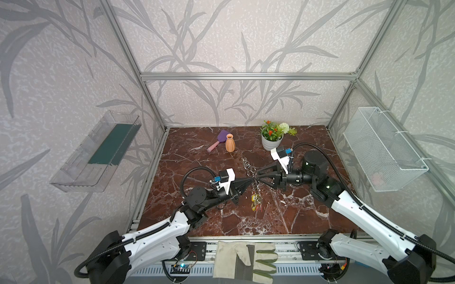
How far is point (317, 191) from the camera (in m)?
0.54
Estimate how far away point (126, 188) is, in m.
0.89
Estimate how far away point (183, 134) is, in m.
1.19
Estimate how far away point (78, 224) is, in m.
0.62
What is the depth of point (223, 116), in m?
1.21
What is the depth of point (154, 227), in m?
0.50
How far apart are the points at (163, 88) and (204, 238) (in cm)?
85.1
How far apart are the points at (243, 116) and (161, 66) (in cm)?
57.1
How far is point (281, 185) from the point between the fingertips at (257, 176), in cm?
9.2
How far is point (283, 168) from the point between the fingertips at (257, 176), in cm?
10.1
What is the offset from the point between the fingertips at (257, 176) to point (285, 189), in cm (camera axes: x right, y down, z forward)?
8.9, 3.3, -4.9
